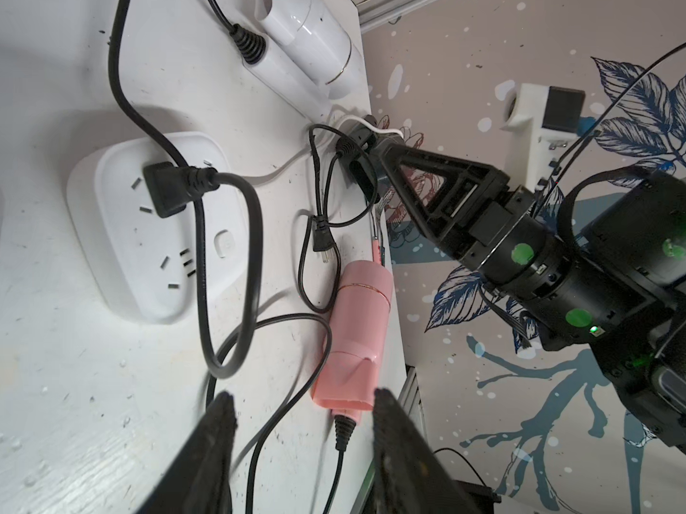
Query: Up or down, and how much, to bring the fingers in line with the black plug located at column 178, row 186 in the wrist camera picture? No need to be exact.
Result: Up: 1in.
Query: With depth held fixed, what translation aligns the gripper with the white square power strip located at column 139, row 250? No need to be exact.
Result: Left: 3in and up: 0in.
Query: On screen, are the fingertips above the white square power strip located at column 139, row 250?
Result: No.
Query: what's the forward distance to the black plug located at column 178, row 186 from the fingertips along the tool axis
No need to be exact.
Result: 4in.
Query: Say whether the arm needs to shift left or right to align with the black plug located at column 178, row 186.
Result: Left.
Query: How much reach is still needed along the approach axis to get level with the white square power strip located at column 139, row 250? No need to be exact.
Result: 3in.
